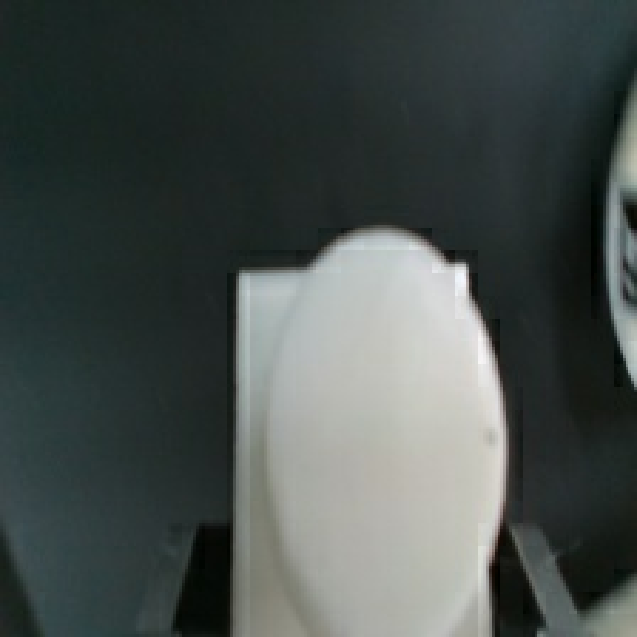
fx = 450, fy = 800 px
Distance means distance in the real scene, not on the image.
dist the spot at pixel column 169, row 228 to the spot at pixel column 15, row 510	0.088m
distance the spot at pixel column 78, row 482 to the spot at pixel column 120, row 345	0.035m
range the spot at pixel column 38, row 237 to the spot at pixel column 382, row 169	0.121m
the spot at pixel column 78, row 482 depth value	0.167m
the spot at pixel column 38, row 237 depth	0.159m
